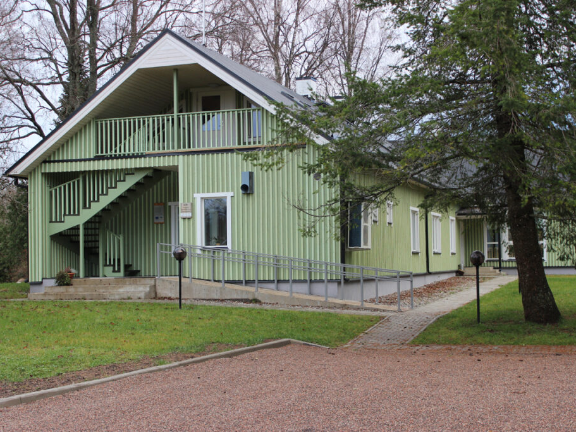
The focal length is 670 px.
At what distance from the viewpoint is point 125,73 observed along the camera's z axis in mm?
18575

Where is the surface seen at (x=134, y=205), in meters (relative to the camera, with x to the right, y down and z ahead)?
(-4.78, -0.34, 21.00)

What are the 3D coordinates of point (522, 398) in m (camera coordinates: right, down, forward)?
(2.51, 1.95, 7.10)

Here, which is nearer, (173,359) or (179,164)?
(173,359)

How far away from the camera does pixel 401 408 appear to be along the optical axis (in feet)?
22.1

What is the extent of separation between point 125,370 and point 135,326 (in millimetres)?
3480

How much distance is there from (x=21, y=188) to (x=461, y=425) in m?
21.0

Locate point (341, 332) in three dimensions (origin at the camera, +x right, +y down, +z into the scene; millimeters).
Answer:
(983, 2153, 12366)

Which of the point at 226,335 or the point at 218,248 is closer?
the point at 226,335

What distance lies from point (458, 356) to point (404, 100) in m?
4.08

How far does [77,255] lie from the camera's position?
20.8m

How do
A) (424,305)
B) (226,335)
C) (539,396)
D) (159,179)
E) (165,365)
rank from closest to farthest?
(539,396)
(165,365)
(226,335)
(424,305)
(159,179)

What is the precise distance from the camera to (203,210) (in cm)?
1855

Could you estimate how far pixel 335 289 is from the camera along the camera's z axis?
17448mm

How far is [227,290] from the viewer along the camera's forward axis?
17.1 m

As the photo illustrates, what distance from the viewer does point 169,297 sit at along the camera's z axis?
57.7ft

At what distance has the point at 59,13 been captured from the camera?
28.3 meters

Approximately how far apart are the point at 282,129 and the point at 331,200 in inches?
59.8

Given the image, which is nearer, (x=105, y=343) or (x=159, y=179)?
(x=105, y=343)

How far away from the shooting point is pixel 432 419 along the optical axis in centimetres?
628

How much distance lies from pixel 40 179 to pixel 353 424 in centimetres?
1590

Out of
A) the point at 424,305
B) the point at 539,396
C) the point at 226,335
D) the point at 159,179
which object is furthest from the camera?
the point at 159,179

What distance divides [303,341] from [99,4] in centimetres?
2231
